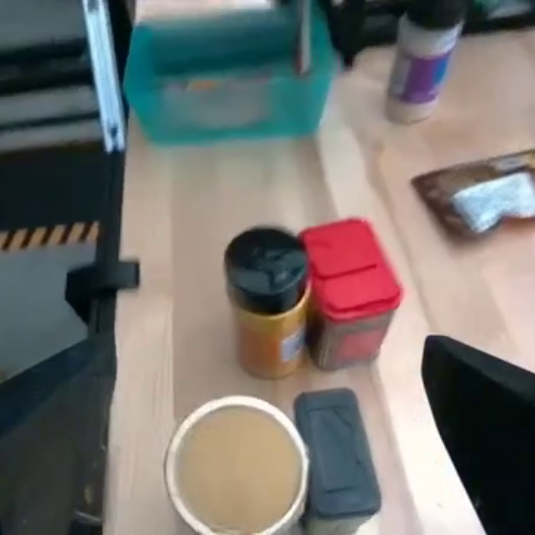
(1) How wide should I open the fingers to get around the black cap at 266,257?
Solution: 4.2 cm.
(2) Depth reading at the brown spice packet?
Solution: 37.9 cm.
